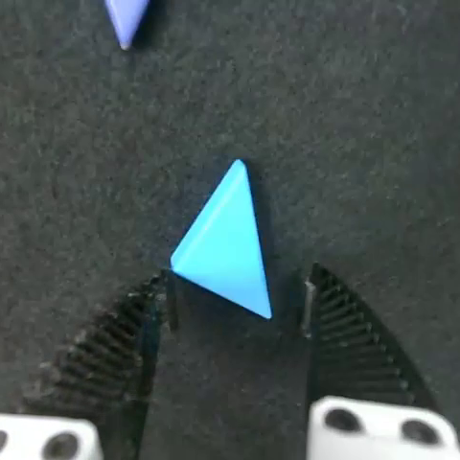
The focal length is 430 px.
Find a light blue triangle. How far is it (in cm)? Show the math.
Pixel: (225, 244)
Opposite edges: (173, 253), (257, 238)
Size in the image = sqrt((257 - 173)**2 + (253 - 238)**2) = 85 px
True size ~ 2.5 cm
Distance from the camera = focal length * true size / size in the image = 430 * 2.5 / 85 = 12.6 cm
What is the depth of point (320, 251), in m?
0.14
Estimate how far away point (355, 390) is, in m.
0.09
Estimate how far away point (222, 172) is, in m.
0.12
